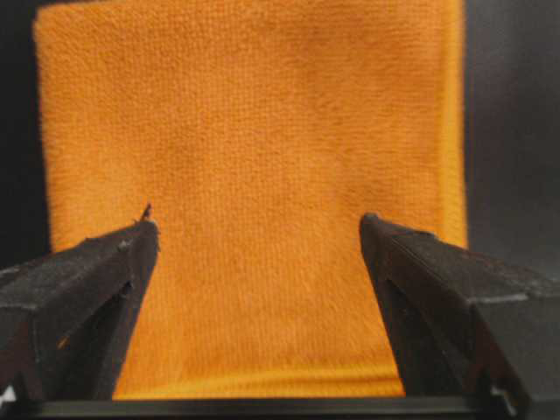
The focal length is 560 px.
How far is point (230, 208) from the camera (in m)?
0.188
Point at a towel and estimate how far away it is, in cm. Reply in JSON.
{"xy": [262, 157], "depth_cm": 18.6}
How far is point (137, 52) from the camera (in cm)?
18.1
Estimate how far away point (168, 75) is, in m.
0.183
